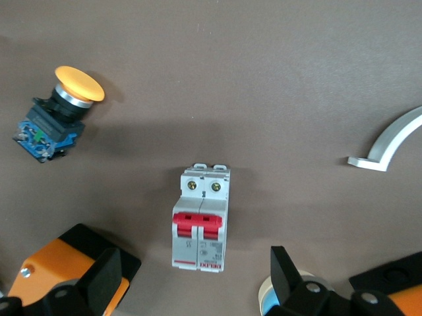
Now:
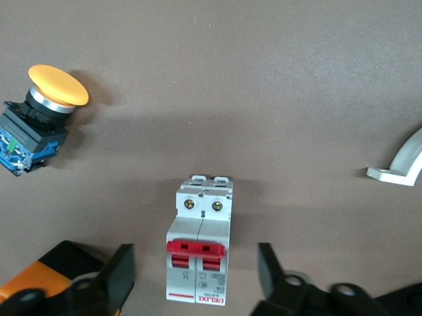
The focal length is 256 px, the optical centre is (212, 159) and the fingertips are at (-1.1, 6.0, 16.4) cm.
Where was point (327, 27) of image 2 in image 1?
[311, 34]
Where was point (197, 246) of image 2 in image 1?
[198, 217]
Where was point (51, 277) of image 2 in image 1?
[69, 252]
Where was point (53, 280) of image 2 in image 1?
[71, 254]
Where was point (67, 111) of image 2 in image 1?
[86, 106]
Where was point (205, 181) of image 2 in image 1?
[206, 168]
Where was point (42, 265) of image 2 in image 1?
[61, 242]
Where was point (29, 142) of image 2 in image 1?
[53, 133]
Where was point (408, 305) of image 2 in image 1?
[385, 279]
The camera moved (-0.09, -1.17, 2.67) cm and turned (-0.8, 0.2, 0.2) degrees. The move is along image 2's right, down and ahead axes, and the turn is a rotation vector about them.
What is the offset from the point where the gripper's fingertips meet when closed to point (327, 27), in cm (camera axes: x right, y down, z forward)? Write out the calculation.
Match in image 1: (311, 34)
Lens distortion: small
Without the rotation = (311, 34) rotated by (0.8, -0.2, -0.2) degrees = (310, 29)
Parallax in x = 310 − 327 = -17 px
Pixels from centre = 310 − 212 = 98 px
Depth = (focal length × move right − pixels from centre × move ahead) ÷ parallax = (256 × (-0.09) − 98 × 2.67) ÷ (-17) = (-23.04 − 261.66) ÷ (-17) = -284.7 ÷ (-17) = 16.7 cm
Right of the camera = (x − centre x) × depth ÷ focal length = (327 − 212) × 16.7 ÷ 256 = 7.5 cm
Down from the camera = (y − centre y) × depth ÷ focal length = (27 − 159) × 16.7 ÷ 256 = -8.6 cm
From the fingertips = (right, down, depth) − fingertips = (7.5, -8.6, 16.7) − (-1.1, 6.0, 16.4) = (8.6, -14.6, 0.3) cm
Would closing now pinch that exact spot? no
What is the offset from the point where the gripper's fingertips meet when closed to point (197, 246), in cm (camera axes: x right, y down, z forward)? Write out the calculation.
Match in image 1: (198, 217)
Lens distortion: small
Without the rotation = (198, 217) rotated by (0.8, -0.2, -0.2) degrees = (197, 213)
Parallax in y = 213 − 246 = -33 px
Pixels from centre = 213 − 159 = 54 px
Depth = (focal length × move down − pixels from centre × move ahead) ÷ parallax = (256 × (-1.17) − 54 × 2.67) ÷ (-33) = (-299.52 − 144.18) ÷ (-33) = -443.7 ÷ (-33) = 13.4 cm
Right of the camera = (x − centre x) × depth ÷ focal length = (197 − 212) × 13.4 ÷ 256 = -0.8 cm
Down from the camera = (y − centre y) × depth ÷ focal length = (246 − 159) × 13.4 ÷ 256 = 4.6 cm
From the fingertips = (right, down, depth) − fingertips = (-0.8, 4.6, 13.4) − (-1.1, 6.0, 16.4) = (0.3, -1.4, -3.0) cm
Would closing now pinch that exact spot? maybe
